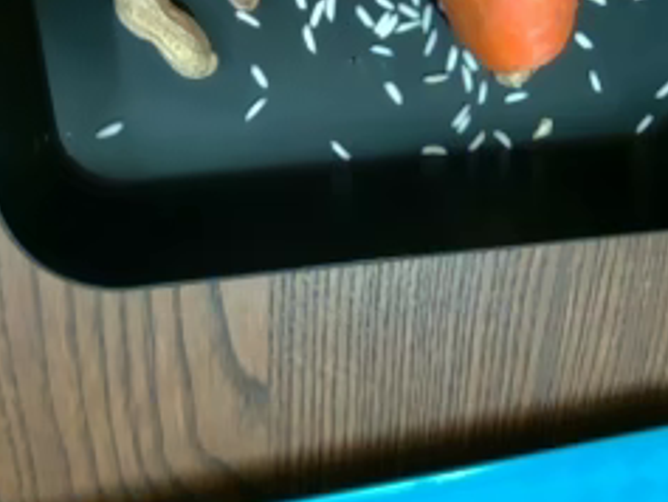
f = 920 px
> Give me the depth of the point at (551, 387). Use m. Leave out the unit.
0.284
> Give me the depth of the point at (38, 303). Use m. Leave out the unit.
0.240
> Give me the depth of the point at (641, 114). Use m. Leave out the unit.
0.246
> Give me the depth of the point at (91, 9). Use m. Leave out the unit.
0.209
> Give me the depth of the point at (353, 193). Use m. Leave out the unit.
0.232
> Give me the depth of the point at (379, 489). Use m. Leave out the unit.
0.276
